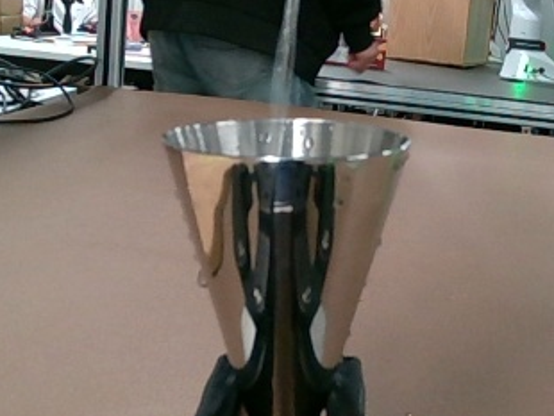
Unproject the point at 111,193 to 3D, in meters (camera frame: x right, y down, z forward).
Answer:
(-0.147, -0.014, 0.633)

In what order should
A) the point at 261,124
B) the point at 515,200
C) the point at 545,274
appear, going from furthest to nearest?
the point at 515,200 > the point at 545,274 > the point at 261,124

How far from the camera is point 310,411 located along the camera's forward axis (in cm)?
12.8

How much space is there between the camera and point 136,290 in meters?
0.435

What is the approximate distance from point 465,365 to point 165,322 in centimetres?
16.5

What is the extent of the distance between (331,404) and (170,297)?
0.299 m

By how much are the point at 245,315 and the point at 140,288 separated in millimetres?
329

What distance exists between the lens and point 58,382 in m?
0.332

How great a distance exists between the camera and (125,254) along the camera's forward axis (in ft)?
1.607

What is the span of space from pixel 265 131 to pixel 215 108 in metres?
1.030

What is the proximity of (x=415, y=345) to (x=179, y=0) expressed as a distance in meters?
1.139

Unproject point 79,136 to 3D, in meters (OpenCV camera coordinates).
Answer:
(-0.237, -0.088, 0.848)

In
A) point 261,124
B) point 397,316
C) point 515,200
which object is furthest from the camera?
point 515,200

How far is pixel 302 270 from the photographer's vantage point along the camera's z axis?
113 mm

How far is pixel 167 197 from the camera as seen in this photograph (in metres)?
0.634

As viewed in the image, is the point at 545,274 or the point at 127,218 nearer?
the point at 545,274

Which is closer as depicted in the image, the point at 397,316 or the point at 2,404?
the point at 2,404

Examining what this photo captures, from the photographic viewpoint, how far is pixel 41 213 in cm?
56.2

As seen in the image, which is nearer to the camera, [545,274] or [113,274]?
[113,274]

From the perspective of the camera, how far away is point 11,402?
314mm

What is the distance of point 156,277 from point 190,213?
34.5 cm

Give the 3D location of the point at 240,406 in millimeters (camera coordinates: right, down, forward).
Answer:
(-7, 40, 148)

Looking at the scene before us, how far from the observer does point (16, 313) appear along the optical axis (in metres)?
0.395
